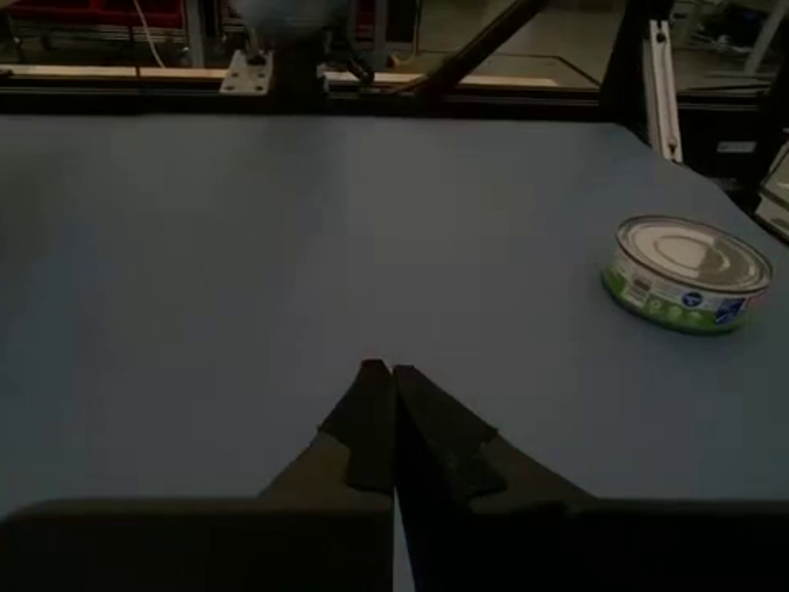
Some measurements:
Operator: Would moving the gripper 260mm in its pointing direction leave it still before the green-labelled tin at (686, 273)?
A: No B: Yes
Robot: A
Operator: Check: the green-labelled tin lies to the left of the end effector?
A: No B: Yes
Robot: A
